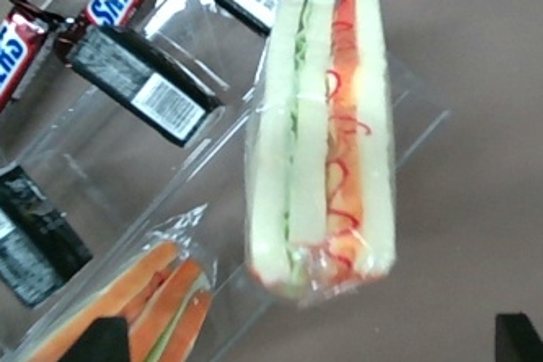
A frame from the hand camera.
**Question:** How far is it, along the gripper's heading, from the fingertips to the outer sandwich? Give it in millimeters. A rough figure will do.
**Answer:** Roughly 99 mm.

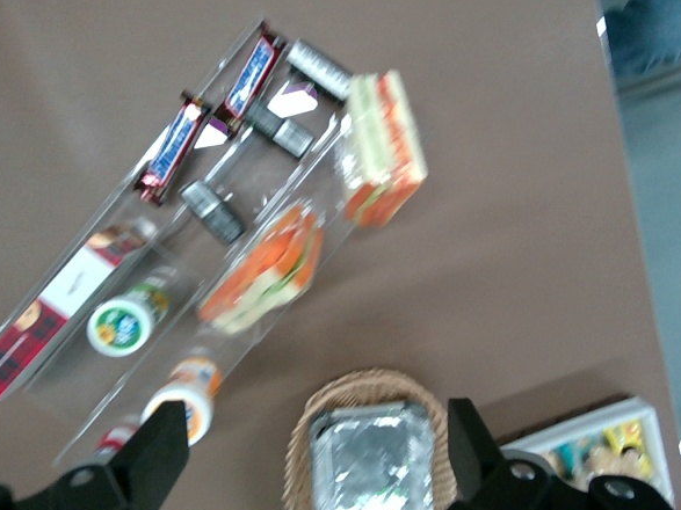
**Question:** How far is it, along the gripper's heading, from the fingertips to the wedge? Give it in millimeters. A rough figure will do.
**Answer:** Roughly 216 mm.

